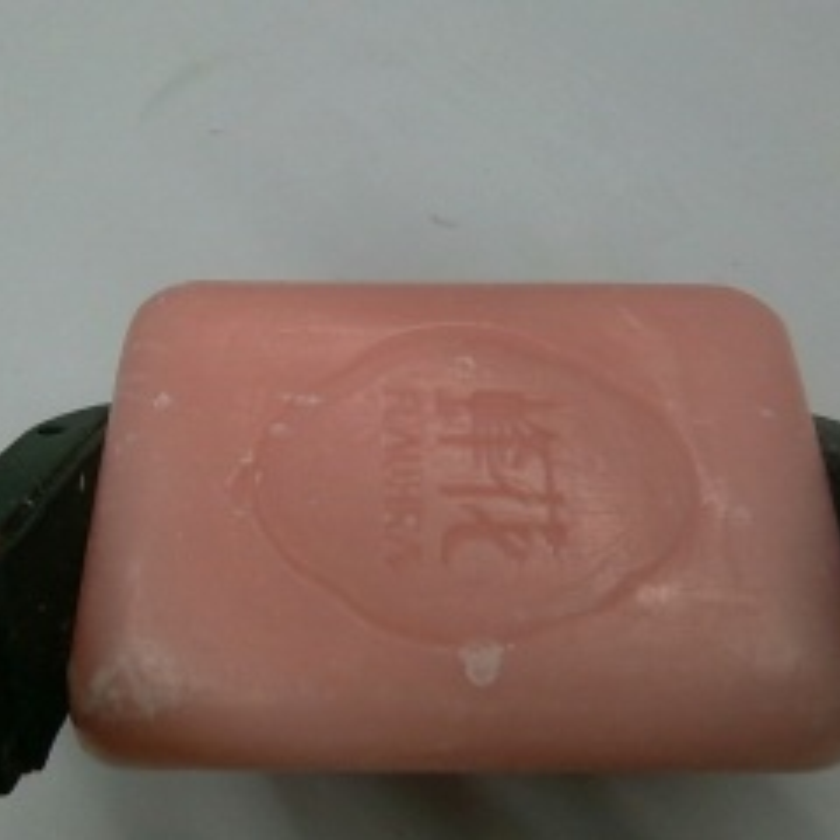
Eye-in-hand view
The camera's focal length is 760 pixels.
The camera is separated from the soap bar near column 470, row 523 by 7.2cm.
Edge to edge, the soap bar near column 470, row 523 spans 4.9cm.
The actual length of the soap bar near column 470, row 523 is close to 7.4cm.
